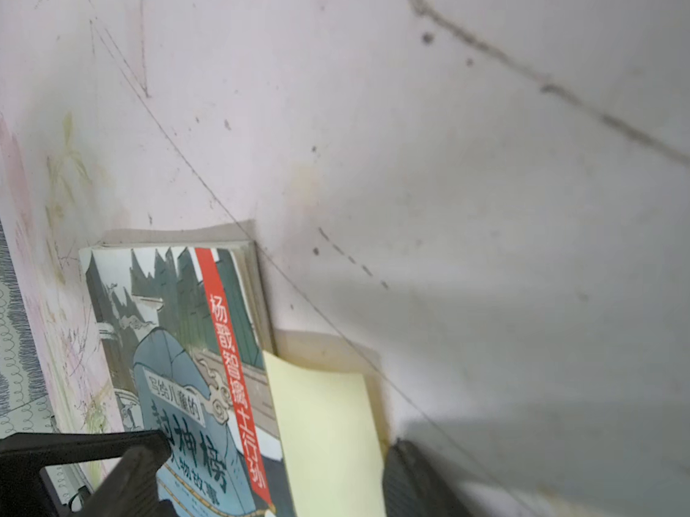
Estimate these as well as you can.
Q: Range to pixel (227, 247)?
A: 12.4 centimetres.
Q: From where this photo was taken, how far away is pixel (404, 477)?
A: I'd estimate 9.0 centimetres.
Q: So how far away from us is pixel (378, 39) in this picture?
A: Somewhere near 7.7 centimetres.
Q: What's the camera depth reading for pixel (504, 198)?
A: Looks like 7.2 centimetres.
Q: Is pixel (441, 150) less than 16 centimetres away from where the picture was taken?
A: yep
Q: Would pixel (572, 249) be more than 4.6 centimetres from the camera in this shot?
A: yep
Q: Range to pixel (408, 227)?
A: The camera is 8.5 centimetres from pixel (408, 227).
